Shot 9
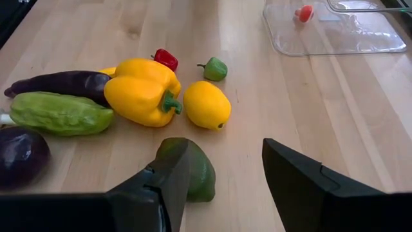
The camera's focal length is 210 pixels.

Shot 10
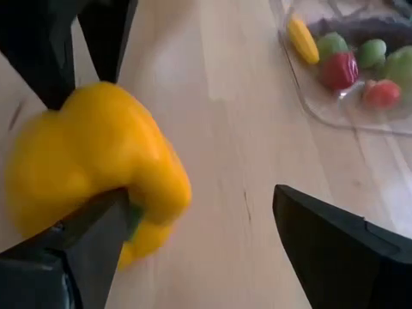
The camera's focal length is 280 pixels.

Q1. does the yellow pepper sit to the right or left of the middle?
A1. Left

